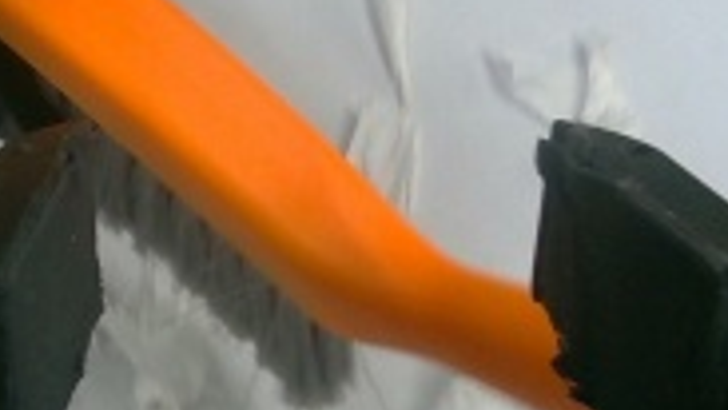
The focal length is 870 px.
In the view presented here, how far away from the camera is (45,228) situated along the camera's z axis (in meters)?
0.08

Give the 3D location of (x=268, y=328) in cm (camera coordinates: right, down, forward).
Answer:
(-2.7, 3.5, 24.5)

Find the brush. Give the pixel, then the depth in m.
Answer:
(196,113), 0.120 m

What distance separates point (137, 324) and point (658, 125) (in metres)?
0.20

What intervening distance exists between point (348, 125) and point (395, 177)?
0.02 m

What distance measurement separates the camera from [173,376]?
230 millimetres

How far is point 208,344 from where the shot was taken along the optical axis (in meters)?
0.24

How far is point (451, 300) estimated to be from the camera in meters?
0.12

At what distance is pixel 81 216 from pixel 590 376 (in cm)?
5.6

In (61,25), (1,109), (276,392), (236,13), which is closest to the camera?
(61,25)

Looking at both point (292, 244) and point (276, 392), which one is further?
point (276, 392)

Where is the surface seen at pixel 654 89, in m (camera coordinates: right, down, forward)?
(0.104, -0.043, 0.330)

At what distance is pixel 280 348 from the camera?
24.4 cm

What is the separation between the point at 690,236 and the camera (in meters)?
0.08

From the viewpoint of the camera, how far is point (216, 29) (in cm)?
28.3

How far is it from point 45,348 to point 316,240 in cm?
4.9

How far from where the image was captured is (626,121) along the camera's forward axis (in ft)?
1.04

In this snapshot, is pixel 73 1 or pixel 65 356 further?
pixel 73 1
